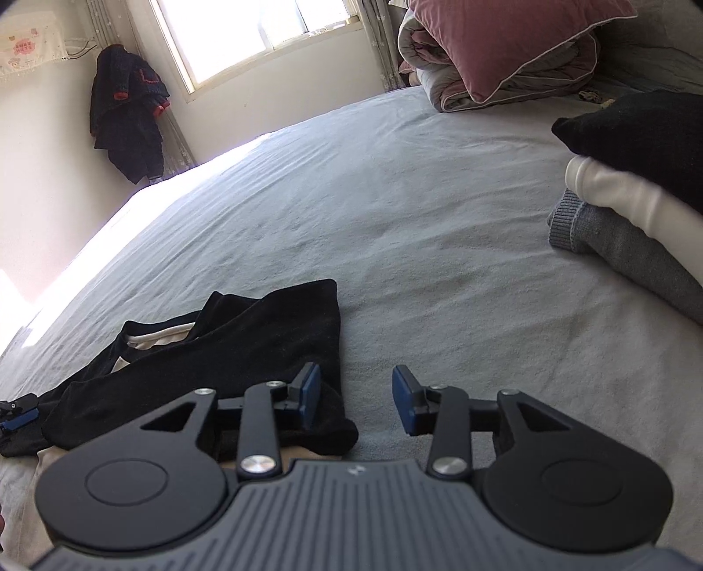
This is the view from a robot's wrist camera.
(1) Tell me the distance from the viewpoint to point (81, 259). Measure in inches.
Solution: 36.4 in
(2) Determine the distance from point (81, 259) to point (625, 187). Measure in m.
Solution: 1.444 m
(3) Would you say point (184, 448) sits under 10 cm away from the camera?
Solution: yes
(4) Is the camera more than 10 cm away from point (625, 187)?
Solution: yes
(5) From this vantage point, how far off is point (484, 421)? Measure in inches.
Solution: 3.5 in
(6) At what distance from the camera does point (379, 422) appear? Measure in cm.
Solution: 17.6 cm
